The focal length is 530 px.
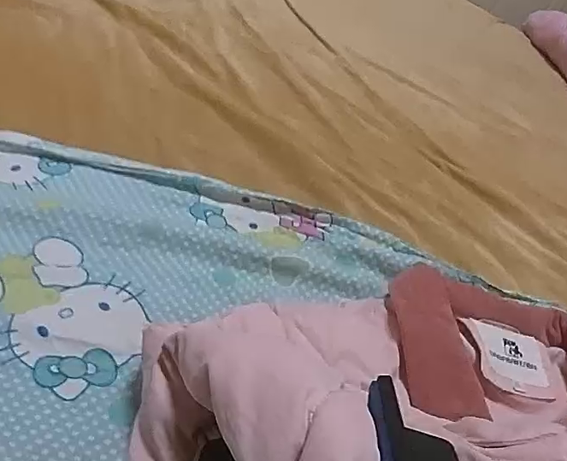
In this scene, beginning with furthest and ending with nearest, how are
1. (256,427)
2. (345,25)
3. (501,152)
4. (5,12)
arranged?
(345,25) → (501,152) → (5,12) → (256,427)

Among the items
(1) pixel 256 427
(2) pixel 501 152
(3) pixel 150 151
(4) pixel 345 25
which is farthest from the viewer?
(4) pixel 345 25

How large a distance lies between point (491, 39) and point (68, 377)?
4.117ft

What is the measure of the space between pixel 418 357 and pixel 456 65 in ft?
2.45

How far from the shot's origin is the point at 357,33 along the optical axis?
0.82 meters

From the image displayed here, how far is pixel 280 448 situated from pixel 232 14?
2.284ft

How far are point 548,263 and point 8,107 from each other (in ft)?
1.89

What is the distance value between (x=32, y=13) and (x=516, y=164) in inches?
26.41

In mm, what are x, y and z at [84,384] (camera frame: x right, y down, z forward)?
(-116, 86, 278)

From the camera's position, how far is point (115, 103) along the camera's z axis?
46.1cm

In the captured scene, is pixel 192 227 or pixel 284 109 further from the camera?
pixel 284 109

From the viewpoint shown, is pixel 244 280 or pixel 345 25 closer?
pixel 244 280

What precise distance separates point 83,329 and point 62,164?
147mm

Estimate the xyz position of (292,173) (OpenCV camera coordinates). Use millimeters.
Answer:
(7, -52, 473)

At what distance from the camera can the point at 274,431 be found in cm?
9.0

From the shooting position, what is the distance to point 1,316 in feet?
0.93

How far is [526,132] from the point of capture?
828mm

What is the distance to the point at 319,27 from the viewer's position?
0.78 meters

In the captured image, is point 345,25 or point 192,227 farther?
point 345,25

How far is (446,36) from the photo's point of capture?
40.79 inches

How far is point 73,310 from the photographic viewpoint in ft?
1.01

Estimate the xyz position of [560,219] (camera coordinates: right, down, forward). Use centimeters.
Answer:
(37.3, -2.0, 64.4)

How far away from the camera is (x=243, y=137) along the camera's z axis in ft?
1.60
